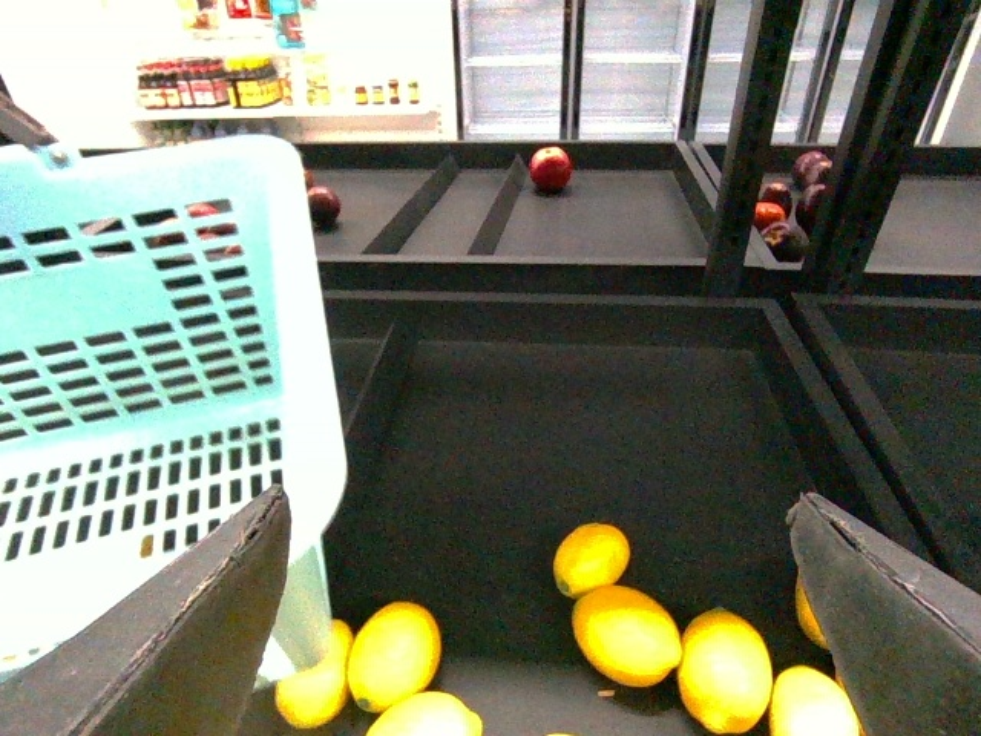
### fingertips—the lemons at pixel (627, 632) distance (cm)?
40.5

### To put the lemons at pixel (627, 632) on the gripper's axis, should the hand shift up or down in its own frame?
down

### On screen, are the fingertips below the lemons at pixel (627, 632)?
no

